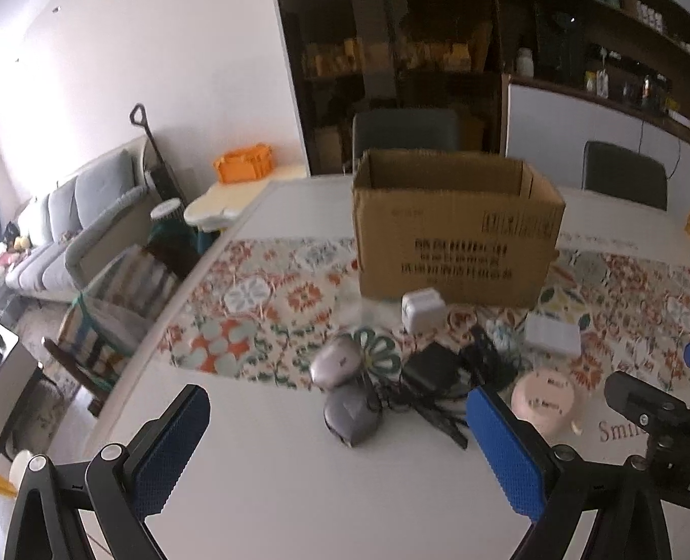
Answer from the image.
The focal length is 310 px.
The depth of the white flat box at (552, 335) is 29.7 cm.
For the white cube charger at (422, 309) versus the pink round gadget at (544, 398), closer to the camera is the pink round gadget.
The image puts the open cardboard box at (458, 239) at a depth of 30.7 cm.
As far as I can tell, the point at (333, 78) is 109.5 cm from the camera.
The z-distance from the camera to the point at (293, 168) is 161.2 cm.
Measured from the camera, the point at (263, 41) is 124.0 cm away.
